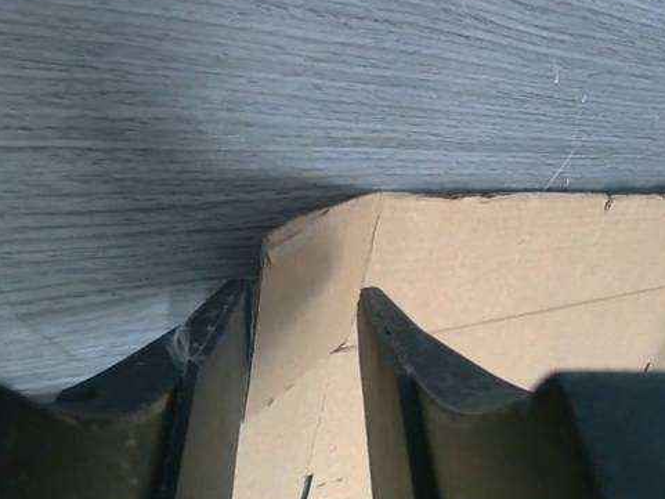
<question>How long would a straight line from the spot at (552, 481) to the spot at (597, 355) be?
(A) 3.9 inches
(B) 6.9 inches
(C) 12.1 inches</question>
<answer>C</answer>
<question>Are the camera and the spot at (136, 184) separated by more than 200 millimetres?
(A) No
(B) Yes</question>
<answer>A</answer>
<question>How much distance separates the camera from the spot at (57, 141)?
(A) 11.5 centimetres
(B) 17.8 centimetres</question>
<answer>A</answer>
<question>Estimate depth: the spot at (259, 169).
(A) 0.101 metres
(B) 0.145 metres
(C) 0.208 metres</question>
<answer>B</answer>
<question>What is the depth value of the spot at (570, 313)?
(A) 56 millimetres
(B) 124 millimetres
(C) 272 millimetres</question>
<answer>C</answer>
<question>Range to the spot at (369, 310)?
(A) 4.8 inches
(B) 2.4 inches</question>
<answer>A</answer>
